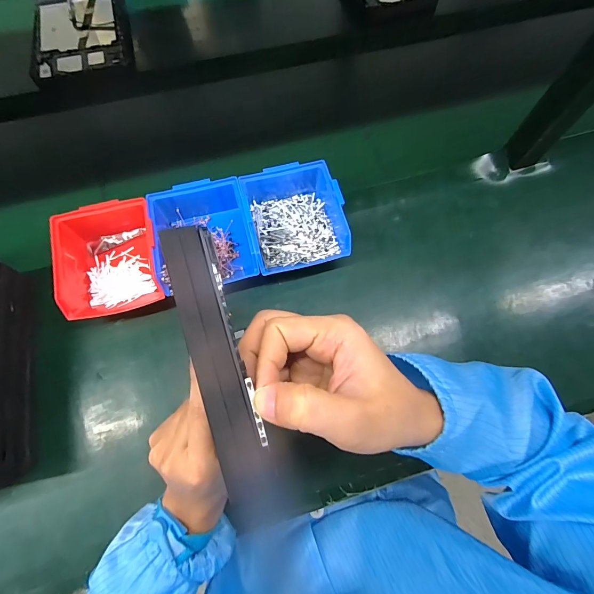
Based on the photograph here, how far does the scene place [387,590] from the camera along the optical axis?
317 millimetres

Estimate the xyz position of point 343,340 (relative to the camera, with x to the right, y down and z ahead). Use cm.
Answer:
(2.8, 2.6, 19.5)

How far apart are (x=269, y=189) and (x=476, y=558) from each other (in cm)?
47.6

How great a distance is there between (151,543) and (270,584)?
0.16 metres

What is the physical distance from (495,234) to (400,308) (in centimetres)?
18.7

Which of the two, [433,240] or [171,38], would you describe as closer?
[433,240]

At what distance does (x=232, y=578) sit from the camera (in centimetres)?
36.4

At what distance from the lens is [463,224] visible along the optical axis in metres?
0.48

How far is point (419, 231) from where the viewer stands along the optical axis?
0.48 m

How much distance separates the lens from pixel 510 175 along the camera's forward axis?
0.51 m

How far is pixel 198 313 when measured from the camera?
0.593 feet

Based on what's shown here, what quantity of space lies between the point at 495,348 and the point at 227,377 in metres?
0.40

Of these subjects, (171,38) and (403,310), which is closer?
(403,310)

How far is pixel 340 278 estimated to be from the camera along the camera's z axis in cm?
44.6

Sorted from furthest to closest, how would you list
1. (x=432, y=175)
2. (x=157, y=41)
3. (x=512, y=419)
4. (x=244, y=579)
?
(x=157, y=41)
(x=432, y=175)
(x=244, y=579)
(x=512, y=419)

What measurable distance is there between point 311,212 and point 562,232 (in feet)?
1.24

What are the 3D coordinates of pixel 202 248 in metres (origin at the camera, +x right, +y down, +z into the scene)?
(-0.055, -0.028, 0.189)

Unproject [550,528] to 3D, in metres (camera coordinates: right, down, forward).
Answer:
(0.206, 0.187, 0.263)

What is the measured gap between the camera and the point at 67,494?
37.2 cm

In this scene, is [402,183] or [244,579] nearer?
[244,579]

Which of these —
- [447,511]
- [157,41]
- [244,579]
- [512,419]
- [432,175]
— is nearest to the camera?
[512,419]

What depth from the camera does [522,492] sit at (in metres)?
0.28

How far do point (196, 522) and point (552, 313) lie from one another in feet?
1.65
